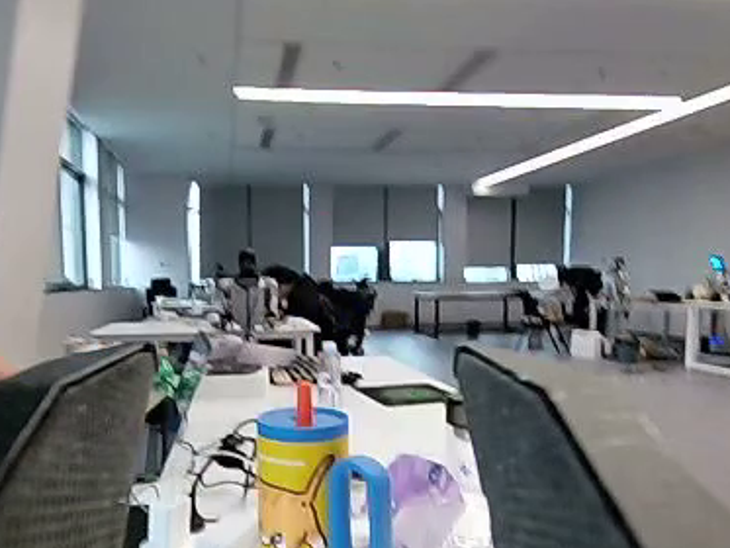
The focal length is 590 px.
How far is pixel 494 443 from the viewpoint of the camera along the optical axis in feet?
0.278

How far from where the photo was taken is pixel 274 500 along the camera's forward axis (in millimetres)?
474

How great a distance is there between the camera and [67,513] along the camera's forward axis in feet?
0.215

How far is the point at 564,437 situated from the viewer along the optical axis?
67 mm

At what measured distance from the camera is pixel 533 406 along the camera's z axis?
0.073 meters

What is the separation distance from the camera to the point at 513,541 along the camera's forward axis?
0.079 m

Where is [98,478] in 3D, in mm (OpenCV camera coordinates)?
(-35, 27, 74)

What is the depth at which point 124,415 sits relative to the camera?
0.084 m

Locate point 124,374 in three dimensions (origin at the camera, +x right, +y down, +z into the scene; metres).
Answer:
(-0.036, 0.015, 0.083)

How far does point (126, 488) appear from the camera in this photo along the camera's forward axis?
0.280 feet

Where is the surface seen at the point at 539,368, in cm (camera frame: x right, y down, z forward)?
(2.2, 1.2, 7.9)

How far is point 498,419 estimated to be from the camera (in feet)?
0.272
